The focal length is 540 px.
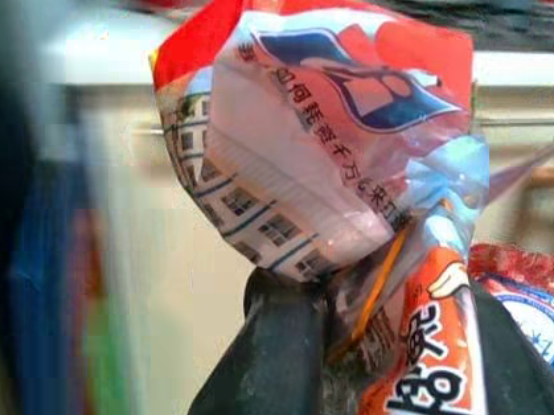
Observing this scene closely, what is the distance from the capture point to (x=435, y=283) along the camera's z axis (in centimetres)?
6.8

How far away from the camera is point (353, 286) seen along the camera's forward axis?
8.2cm

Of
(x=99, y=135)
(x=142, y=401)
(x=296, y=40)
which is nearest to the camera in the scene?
(x=296, y=40)

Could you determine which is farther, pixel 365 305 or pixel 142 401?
pixel 142 401

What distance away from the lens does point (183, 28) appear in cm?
8.3

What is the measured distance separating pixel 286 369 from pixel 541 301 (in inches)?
2.51

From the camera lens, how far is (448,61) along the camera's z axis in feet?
0.253

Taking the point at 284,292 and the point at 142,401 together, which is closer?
the point at 284,292

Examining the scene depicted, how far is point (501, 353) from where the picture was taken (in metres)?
0.065

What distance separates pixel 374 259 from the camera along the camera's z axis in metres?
0.081

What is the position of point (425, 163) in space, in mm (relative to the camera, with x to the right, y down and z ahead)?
(22, -6, 77)

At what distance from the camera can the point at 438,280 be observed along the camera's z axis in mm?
68

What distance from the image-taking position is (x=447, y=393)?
0.059 meters

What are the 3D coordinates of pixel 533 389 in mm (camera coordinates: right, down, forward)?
(31, 22, 62)

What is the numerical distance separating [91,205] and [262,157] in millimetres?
581

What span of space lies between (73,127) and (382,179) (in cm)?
55.6

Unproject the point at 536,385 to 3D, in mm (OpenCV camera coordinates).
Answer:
(32, 22, 62)

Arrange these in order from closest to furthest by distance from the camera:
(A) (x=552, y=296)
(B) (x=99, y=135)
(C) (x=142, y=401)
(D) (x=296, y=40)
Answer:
1. (D) (x=296, y=40)
2. (A) (x=552, y=296)
3. (B) (x=99, y=135)
4. (C) (x=142, y=401)

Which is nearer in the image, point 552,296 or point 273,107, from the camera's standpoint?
point 273,107

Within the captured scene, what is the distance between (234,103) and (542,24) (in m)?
1.090

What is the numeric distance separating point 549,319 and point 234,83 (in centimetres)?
7.5

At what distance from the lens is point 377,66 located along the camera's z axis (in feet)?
0.244
